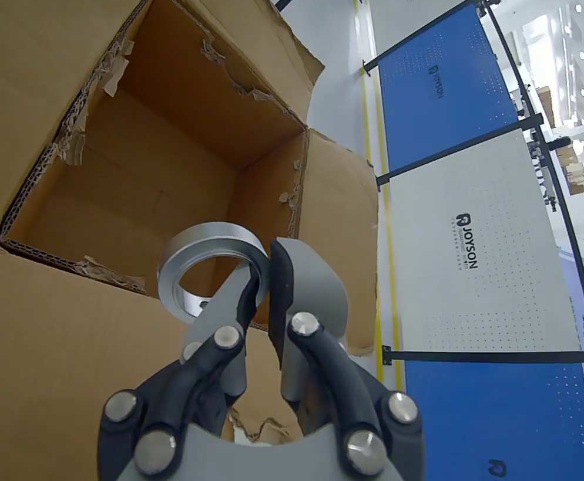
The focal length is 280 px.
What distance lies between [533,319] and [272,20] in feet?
5.73

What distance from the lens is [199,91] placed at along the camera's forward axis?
37.0cm

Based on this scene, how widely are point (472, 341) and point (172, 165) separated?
1.77 metres

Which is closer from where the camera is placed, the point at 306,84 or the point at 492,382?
the point at 306,84

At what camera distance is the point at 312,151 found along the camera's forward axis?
37.4 cm

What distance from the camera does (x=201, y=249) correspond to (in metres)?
0.11

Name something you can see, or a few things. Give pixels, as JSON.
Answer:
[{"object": "ring", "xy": [174, 281]}]

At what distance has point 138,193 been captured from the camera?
35.3cm

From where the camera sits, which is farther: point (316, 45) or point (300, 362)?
point (316, 45)

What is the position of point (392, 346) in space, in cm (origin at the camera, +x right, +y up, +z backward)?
(64.5, -71.6, -188.3)

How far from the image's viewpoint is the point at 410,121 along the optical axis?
86.74 inches

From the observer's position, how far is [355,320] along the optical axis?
0.979 ft

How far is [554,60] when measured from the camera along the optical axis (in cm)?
338.2

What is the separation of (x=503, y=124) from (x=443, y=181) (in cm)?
47.1

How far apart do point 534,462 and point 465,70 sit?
233.4cm

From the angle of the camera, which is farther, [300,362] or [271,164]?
[271,164]

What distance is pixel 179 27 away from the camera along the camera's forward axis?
0.30 meters

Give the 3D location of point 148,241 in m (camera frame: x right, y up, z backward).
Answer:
(-0.188, -0.005, -0.350)
